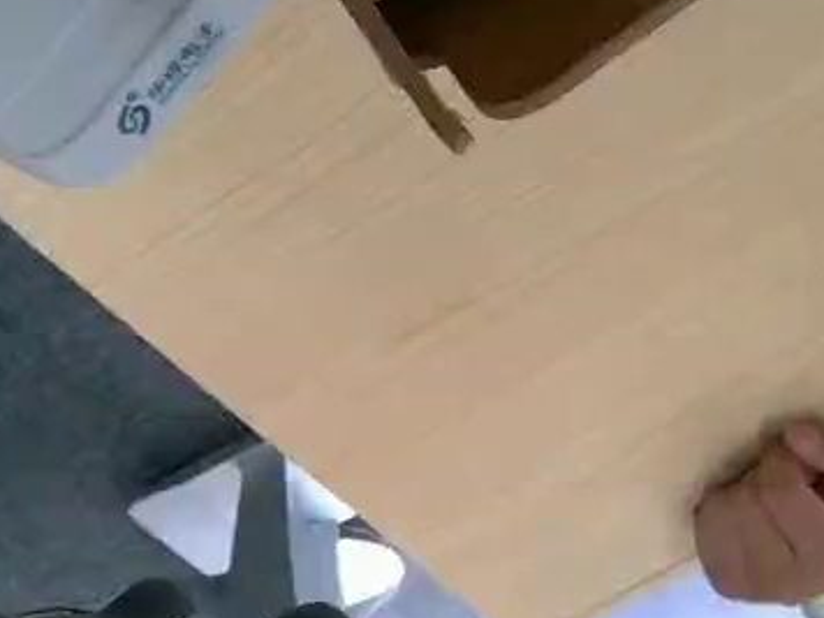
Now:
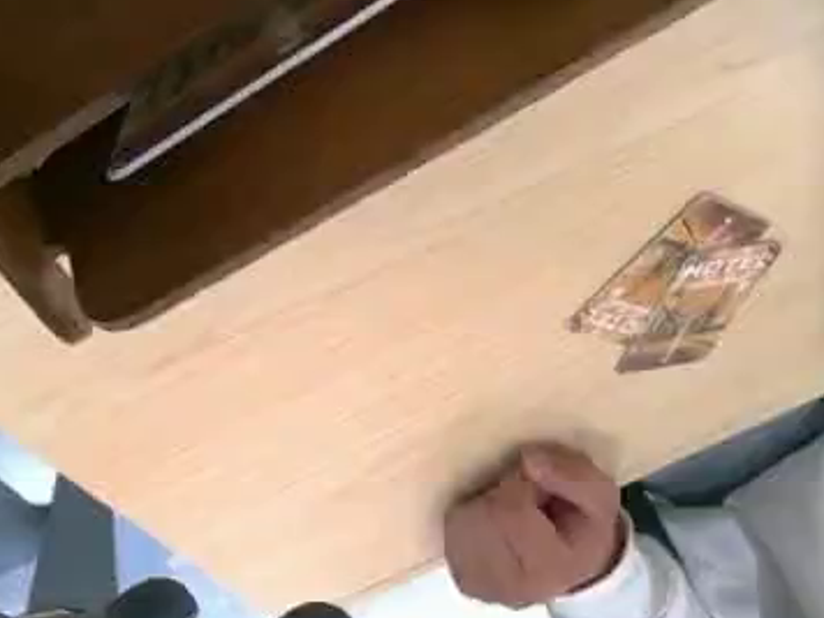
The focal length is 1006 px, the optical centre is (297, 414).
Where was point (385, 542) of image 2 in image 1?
[632, 540]
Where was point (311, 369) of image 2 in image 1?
[563, 333]
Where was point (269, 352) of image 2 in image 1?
[521, 314]
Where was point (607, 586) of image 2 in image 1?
out of view
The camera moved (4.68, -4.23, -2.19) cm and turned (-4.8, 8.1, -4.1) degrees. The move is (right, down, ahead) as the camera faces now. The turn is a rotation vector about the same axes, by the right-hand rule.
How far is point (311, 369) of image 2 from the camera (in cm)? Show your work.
Match in image 1: (563, 333)
Lens distortion: small
Without the rotation = (563, 333) rotated by (4.8, -8.1, 4.1) degrees = (425, 265)
Parallax in x = 425 - 311 = 114 px
Pixels from centre = 425 - 297 = 128 px
Depth = (focal length × move right - pixels from centre × move ahead) / parallax = (1006 × 4.68 - 128 × (-2.19)) / 114 = (4708.08 - (-280.32)) / 114 = 4988.4 / 114 = 43.8 cm
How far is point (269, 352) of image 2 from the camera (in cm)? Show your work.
Match in image 1: (521, 314)
Lens distortion: small
Without the rotation = (521, 314) rotated by (4.8, -8.1, 4.1) degrees = (386, 242)
Parallax in x = 386 - 269 = 117 px
Pixels from centre = 386 - 297 = 89 px
Depth = (focal length × move right - pixels from centre × move ahead) / parallax = (1006 × 4.68 - 89 × (-2.19)) / 117 = (4708.08 - (-194.91)) / 117 = 4902.99 / 117 = 41.9 cm
